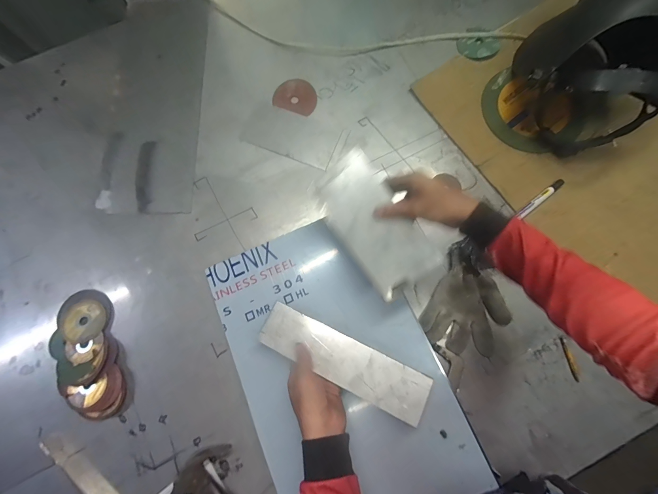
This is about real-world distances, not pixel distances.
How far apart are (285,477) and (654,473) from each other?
0.747 m

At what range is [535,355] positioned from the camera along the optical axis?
0.523 metres

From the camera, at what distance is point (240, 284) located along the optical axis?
545mm

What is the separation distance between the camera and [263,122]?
24.62 inches

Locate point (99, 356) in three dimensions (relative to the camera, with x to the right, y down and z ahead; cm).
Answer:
(-40.6, 19.4, 51.9)

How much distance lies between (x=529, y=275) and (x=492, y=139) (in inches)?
14.60

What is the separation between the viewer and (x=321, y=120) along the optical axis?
63.3cm

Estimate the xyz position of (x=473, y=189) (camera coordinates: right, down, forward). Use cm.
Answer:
(29.4, -11.7, 59.8)

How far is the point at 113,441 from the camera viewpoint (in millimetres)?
499

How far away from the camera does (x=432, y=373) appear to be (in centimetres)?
48.7

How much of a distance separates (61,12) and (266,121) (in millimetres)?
906

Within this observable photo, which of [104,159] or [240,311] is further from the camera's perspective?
[104,159]

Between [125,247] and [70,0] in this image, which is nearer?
[125,247]

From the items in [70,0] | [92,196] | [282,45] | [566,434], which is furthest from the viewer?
[70,0]

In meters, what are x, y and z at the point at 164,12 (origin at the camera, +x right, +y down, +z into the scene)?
(-0.398, -0.568, 0.711)

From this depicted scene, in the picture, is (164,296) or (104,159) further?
(104,159)

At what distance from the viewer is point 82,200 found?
0.600 metres

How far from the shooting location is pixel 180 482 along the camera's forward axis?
46.7 cm

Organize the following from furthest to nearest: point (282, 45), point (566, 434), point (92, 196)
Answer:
point (282, 45) → point (92, 196) → point (566, 434)

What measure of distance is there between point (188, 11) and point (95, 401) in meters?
0.849

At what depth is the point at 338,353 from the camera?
1.519ft

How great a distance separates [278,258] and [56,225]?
46.4cm

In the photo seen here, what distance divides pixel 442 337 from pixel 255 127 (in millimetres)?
558
